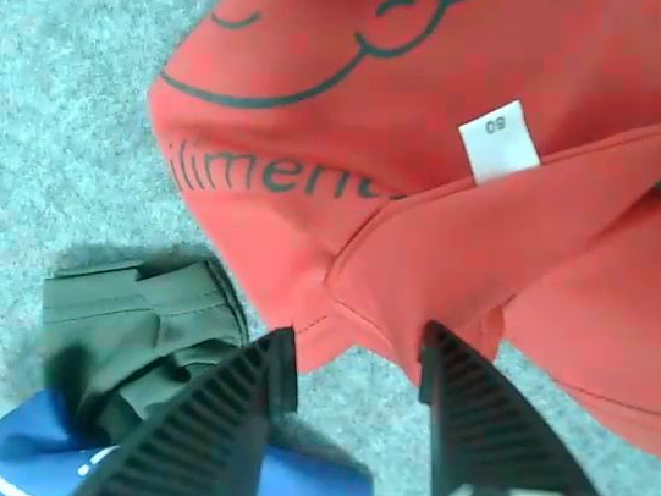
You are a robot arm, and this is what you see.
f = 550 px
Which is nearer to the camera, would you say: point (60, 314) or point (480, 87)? Point (480, 87).
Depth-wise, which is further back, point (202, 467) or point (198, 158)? Point (198, 158).
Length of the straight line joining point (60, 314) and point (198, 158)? 0.090 m.
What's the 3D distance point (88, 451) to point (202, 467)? 0.133 m.
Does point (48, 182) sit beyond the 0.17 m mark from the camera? Yep.
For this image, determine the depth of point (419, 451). 0.214 m.
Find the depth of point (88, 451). 0.197 m.
